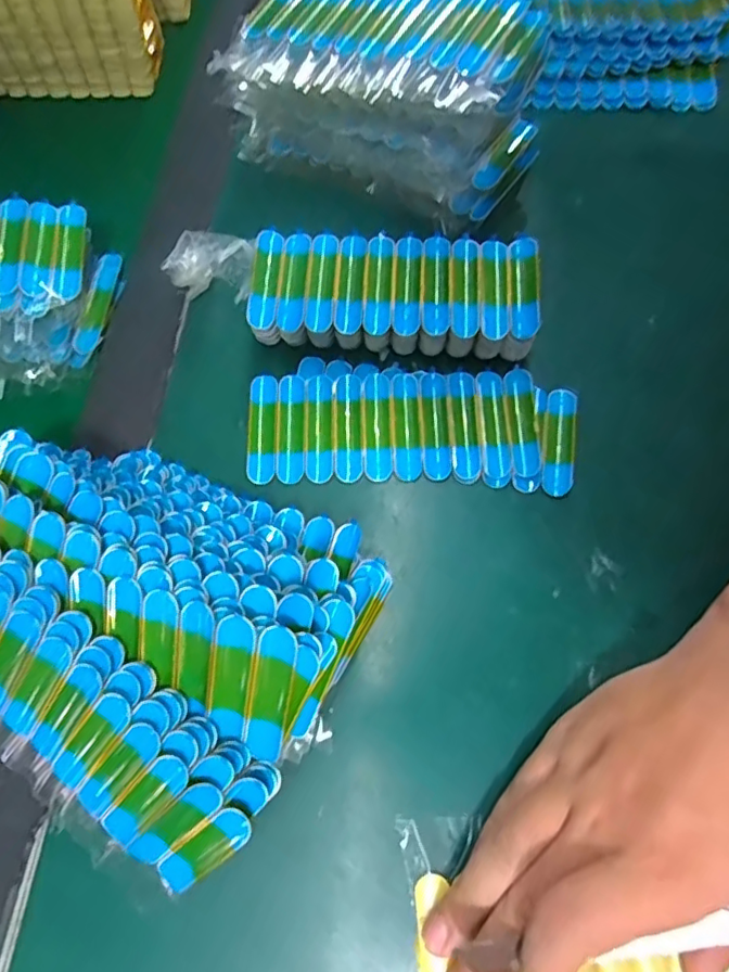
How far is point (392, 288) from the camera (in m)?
0.331
